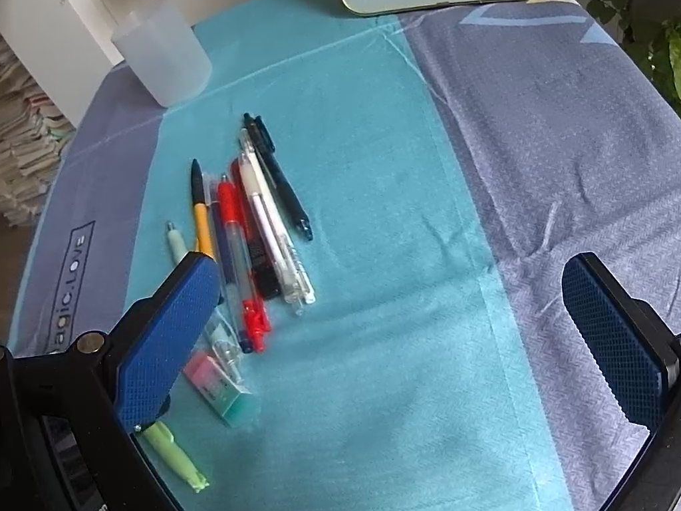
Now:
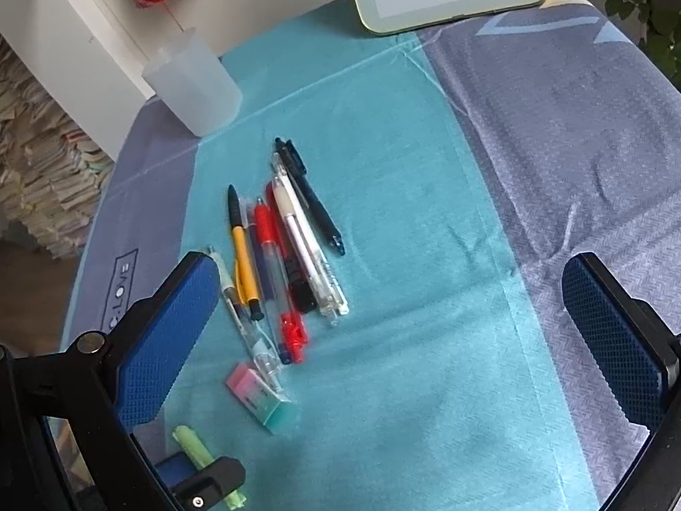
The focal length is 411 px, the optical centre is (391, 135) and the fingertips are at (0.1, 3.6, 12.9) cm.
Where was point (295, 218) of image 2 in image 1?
[261, 198]
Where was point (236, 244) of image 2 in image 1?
[197, 222]
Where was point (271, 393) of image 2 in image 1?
[230, 384]
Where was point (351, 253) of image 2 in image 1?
[319, 239]
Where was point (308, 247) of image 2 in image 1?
[274, 229]
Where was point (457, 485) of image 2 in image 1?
[427, 487]
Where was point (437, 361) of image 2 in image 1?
[407, 357]
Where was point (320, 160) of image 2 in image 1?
[289, 140]
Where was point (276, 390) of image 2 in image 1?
[236, 380]
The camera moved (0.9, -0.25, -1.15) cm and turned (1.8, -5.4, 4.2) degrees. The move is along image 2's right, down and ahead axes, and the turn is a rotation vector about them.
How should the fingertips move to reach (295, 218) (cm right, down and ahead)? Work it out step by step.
In image 1: (261, 198)
Lens distortion: too large to triangulate
Depth ≈ 26.9 cm
Right of the camera ≈ -6.5 cm
Down from the camera ≈ 5.6 cm
Offset = (right, down, depth) - fingertips = (-6.5, 5.6, 26.9) - (0.1, 3.6, 12.9) = (-6.6, 2.0, 14.0) cm
If I closed now, would that point be between the fingertips? no
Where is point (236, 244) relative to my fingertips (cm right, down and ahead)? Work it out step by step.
In image 1: (197, 222)
Lens distortion: too large to triangulate
Depth ≈ 27.7 cm
Right of the camera ≈ -11.3 cm
Down from the camera ≈ 7.9 cm
Offset = (right, down, depth) - fingertips = (-11.3, 7.9, 27.7) - (0.1, 3.6, 12.9) = (-11.4, 4.3, 14.8) cm
If I closed now, would that point be between the fingertips? no
